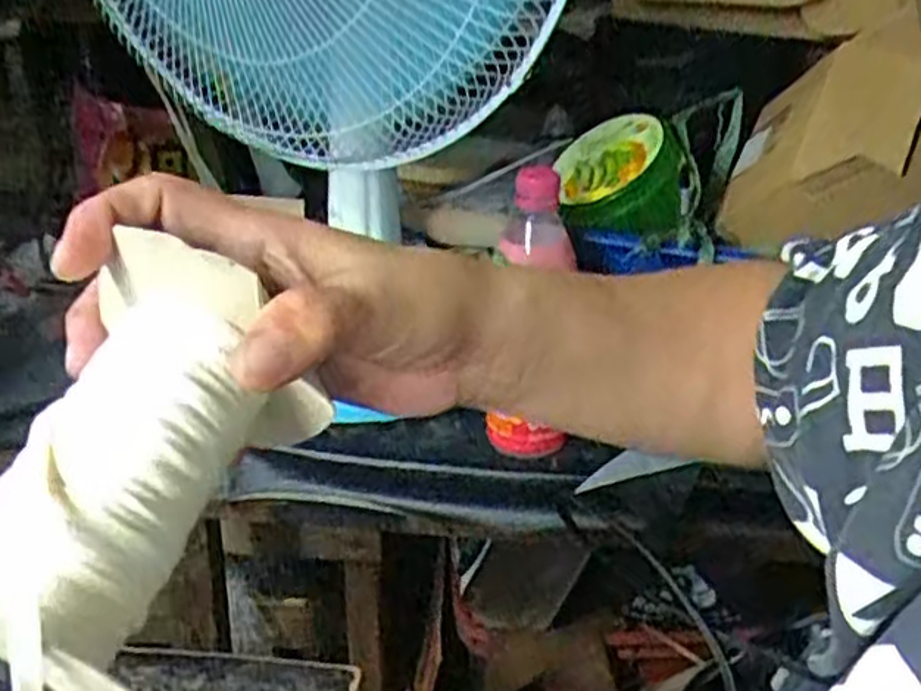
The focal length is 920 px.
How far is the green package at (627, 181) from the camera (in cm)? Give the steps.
Edges: (553, 163), (685, 163)
True size ≈ 9.9 cm
Size in pixels = 685 - 553 = 132 px
Depth = focal length · true size / size in pixels = 920 · 9.9 / 132 = 69.0 cm
